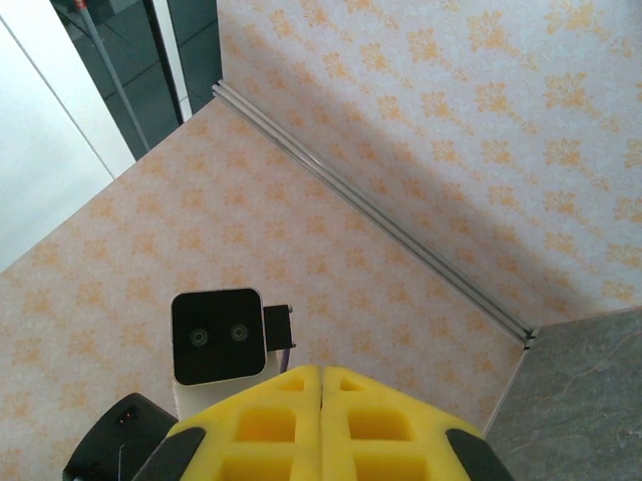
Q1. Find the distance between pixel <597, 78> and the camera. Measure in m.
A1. approx. 0.445 metres

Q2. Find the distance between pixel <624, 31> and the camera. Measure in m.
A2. approx. 0.398 metres

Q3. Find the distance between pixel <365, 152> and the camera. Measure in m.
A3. approx. 0.820 metres

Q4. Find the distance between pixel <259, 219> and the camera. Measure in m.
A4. approx. 0.897 metres

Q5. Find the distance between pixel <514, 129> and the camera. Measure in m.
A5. approx. 0.559 metres

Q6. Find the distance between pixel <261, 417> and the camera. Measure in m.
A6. approx. 0.071 metres

